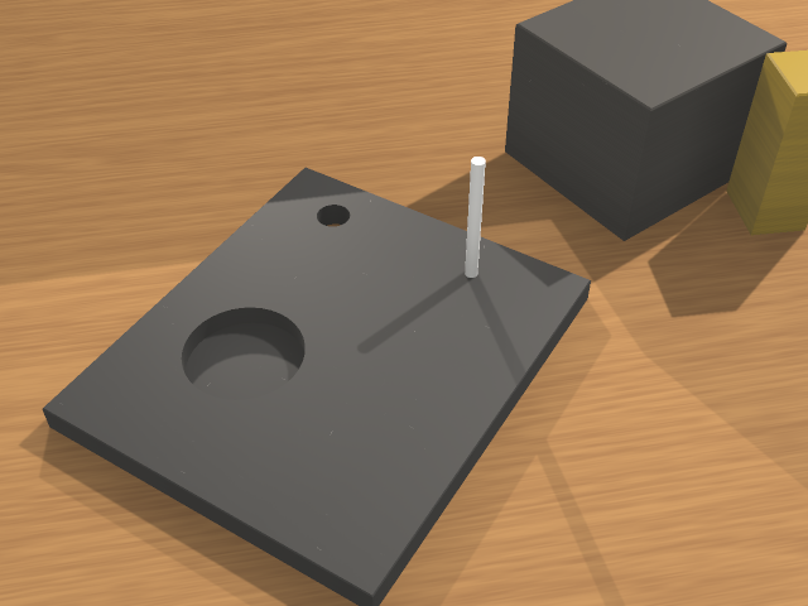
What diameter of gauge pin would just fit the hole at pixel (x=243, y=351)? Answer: 5.4 cm
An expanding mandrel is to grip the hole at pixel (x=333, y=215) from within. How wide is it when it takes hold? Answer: 1.7 cm
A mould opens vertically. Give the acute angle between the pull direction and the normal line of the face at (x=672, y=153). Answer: 90°
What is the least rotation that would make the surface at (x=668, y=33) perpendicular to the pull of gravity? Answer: 0°
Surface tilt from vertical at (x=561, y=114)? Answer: 0°
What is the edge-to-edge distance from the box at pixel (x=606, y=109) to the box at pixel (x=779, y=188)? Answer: 0.4 cm
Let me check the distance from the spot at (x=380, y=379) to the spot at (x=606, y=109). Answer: 16.8 cm
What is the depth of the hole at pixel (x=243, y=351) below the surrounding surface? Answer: 1.0 cm
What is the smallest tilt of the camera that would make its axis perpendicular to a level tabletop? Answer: 44°
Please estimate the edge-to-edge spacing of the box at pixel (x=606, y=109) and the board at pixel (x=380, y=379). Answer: 4.6 cm
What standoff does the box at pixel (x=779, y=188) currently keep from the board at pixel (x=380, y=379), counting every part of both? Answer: 9.8 cm
